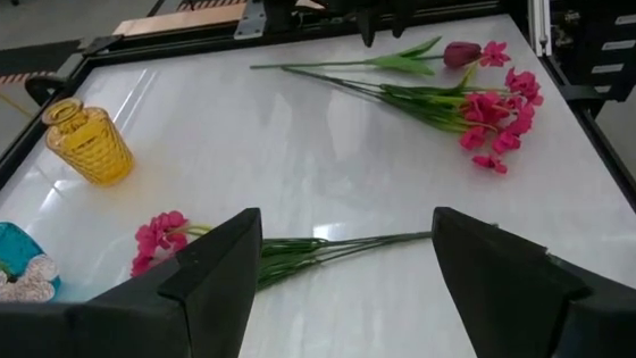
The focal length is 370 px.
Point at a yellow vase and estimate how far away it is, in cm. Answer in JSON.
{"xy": [84, 139], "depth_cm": 42.2}
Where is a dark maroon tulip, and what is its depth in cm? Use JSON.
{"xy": [462, 52], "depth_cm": 47.7}
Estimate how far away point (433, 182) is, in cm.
38.7
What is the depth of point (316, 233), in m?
0.369
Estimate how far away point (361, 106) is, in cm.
48.9
